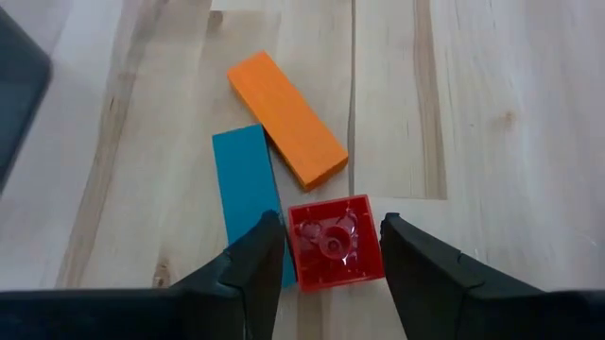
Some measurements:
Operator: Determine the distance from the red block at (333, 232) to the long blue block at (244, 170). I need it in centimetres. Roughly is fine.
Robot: About 5 cm apart.
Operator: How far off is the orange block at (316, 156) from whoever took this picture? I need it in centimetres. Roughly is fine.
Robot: I'd say 14 cm.
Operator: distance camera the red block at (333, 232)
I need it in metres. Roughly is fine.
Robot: Approximately 0.11 m.
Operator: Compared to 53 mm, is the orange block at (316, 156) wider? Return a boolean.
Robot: False
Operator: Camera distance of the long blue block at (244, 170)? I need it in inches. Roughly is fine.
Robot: Around 5 in.
